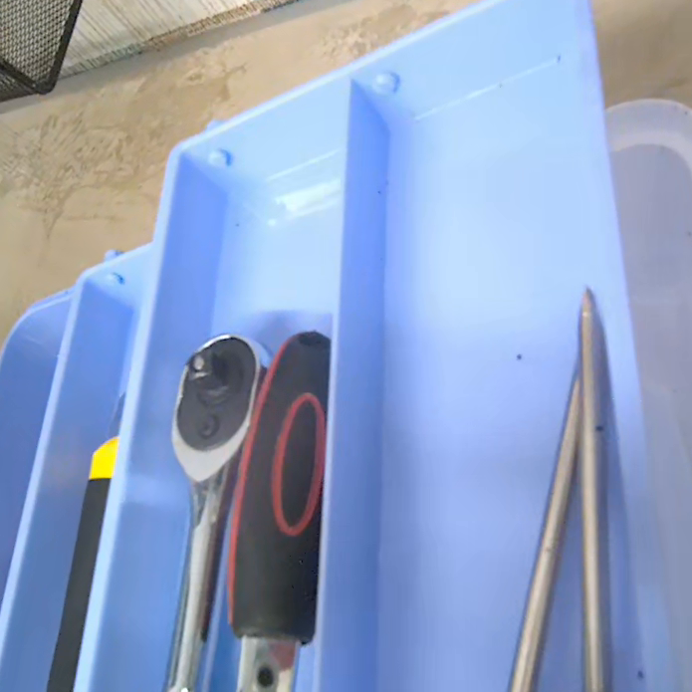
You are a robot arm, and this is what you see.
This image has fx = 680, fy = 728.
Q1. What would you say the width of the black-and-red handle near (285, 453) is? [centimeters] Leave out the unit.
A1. 2.0

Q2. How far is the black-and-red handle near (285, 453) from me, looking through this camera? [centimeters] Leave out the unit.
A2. 16.2

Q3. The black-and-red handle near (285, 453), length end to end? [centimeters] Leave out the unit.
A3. 6.8

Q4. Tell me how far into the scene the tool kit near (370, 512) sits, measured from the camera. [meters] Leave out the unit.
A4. 0.160

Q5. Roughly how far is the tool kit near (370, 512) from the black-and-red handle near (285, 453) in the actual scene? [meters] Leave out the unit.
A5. 0.024

